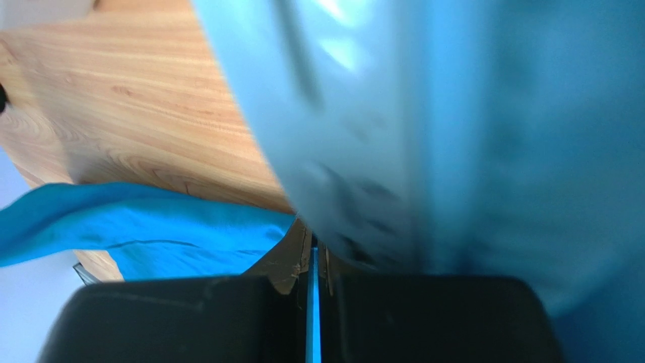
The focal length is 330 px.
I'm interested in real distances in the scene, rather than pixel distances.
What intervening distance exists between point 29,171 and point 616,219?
0.69m

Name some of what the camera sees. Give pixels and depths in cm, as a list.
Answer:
- headphones (424, 128): 11.6 cm

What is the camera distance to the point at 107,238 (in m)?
0.27

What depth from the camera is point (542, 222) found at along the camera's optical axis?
0.11 metres

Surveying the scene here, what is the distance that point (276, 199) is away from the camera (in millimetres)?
195

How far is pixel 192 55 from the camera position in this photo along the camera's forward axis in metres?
0.17

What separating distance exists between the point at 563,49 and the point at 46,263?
36.80 inches

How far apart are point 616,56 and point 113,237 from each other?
323 mm

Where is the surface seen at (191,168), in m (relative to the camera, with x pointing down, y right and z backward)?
(-0.009, -0.090, -0.231)

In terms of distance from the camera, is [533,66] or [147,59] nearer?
[533,66]

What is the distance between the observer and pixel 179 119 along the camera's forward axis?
20.7 cm

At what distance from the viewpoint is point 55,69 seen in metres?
0.27

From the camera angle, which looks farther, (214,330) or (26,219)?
(26,219)

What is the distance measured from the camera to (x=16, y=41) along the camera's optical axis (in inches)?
11.34

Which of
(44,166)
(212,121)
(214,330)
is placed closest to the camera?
(214,330)

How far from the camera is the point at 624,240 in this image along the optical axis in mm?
101

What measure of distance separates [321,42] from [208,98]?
0.288 feet

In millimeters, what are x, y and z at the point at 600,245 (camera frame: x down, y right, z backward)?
(21, 92, -105)
